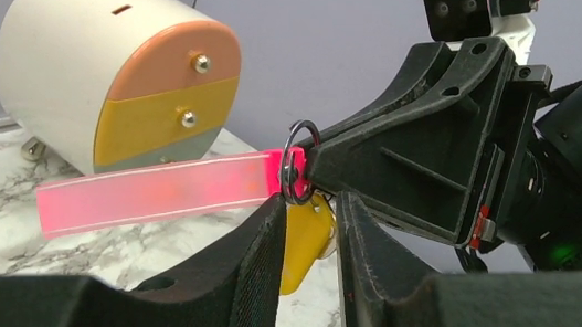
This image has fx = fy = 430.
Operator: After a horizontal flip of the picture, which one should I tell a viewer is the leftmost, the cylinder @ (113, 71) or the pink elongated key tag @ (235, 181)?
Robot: the pink elongated key tag
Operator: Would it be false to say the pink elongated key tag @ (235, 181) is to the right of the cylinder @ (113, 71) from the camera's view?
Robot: no
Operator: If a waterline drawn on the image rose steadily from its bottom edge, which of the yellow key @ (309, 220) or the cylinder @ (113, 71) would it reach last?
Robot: the cylinder
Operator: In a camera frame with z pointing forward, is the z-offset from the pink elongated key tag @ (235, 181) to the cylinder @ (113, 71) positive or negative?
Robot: positive
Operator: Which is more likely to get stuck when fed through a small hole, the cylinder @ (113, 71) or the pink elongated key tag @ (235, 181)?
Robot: the cylinder
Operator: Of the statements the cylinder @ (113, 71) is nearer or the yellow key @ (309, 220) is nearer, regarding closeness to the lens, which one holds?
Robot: the yellow key is nearer
